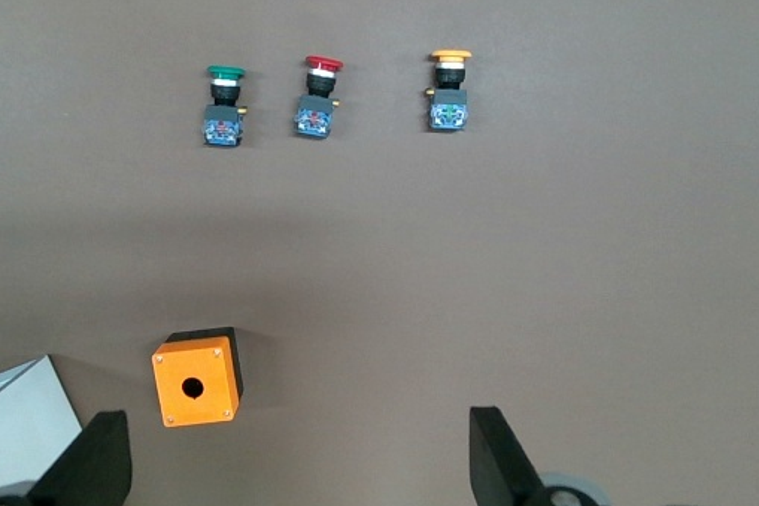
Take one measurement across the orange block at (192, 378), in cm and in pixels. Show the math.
True size ≈ 8.4 cm
Opposite edges: (155, 383), (239, 372)
Size in pixels = √((239 − 155)² + (383 − 372)²) = 85 px
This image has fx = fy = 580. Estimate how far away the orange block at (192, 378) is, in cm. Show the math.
Depth = focal length × true size ÷ size in pixels = 580 × 8.4 ÷ 85 = 57.3 cm
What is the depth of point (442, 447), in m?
0.649
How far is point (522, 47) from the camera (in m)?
0.588
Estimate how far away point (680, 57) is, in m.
0.586
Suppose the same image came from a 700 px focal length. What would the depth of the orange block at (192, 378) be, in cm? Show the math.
Depth = focal length × true size ÷ size in pixels = 700 × 8.4 ÷ 85 = 69.2 cm
